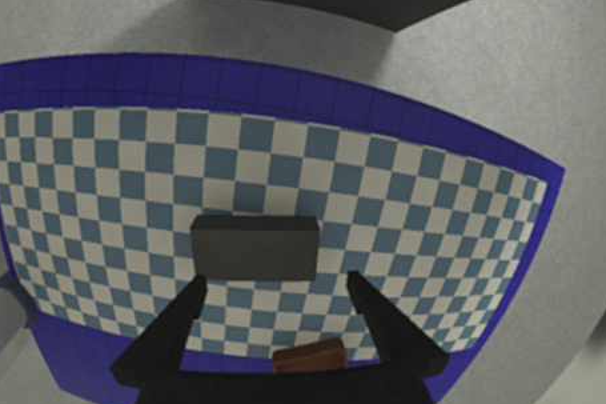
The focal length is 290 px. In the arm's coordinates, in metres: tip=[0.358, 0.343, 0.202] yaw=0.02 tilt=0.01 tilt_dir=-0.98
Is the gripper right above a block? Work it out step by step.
Block: pixel (255, 247)
Spot straight below the gripper: (272, 206)
Gap right in the picture ≈ -0.016 m
Gap up in the picture ≈ -0.024 m
Picture right, in the arm's axes = (cos(yaw), sin(yaw)) = (cos(0.02), sin(0.02)) = (1.000, 0.020)
Picture up, in the arm's axes = (-sin(yaw), cos(yaw)) = (-0.020, 1.000)
Move = gap right × picture right + gap up × picture up = -0.016 × (1.000, 0.020) + (-0.024) × (-0.020, 1.000) = (-0.016, -0.024) m
New position = tip + move = (0.358, 0.343) + (-0.016, -0.024) = (0.342, 0.319) m
Length of the move = √((-0.016)² + (-0.024)²) = 0.029 m
Lined up (within 0.02 m)? 0.029 ≥ 0.02, so no
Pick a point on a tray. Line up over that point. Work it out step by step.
Tray: pixel (310, 351)
Spot straight below the gripper: (272, 206)
Gap right in the picture ≈ 0.039 m
Gap up in the picture ≈ -0.177 m
Picture right, in the arm's axes = (cos(yaw), sin(yaw)) = (cos(0.02), sin(0.02)) = (1.000, 0.020)
Picture up, in the arm's axes = (-sin(yaw), cos(yaw)) = (-0.020, 1.000)
Move = gap right × picture right + gap up × picture up = 0.039 × (1.000, 0.020) + (-0.177) × (-0.020, 1.000) = (0.043, -0.176) m
New position = tip + move = (0.358, 0.343) + (0.043, -0.176) = (0.401, 0.167) m
Length of the move = √(0.043² + (-0.176)²) = 0.181 m
Lined up before moving (within 0.02 m)? 0.181 ≥ 0.02, so no
